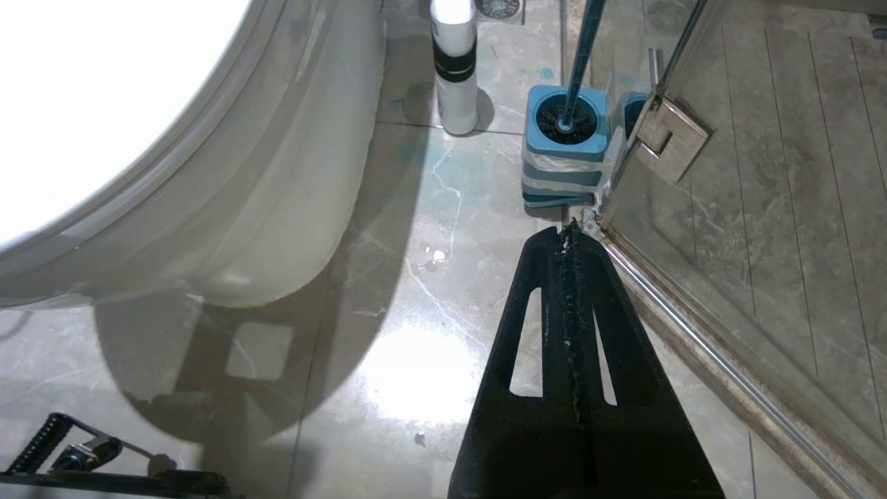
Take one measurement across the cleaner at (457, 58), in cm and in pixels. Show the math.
Physical size ≈ 5.4 cm
Endpoints: (434, 59), (475, 58)
Size in pixels = √((475 - 434)² + (59 - 58)²) = 41 px
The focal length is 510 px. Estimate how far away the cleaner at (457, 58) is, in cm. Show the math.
Depth = focal length × physical size / size in pixels = 510 × 5.4 / 41 = 67.2 cm
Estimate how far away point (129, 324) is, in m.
0.703
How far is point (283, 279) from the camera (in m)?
0.680
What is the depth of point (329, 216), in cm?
70.1
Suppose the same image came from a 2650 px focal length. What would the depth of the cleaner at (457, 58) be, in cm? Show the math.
Depth = focal length × physical size / size in pixels = 2650 × 5.4 / 41 = 349.0 cm
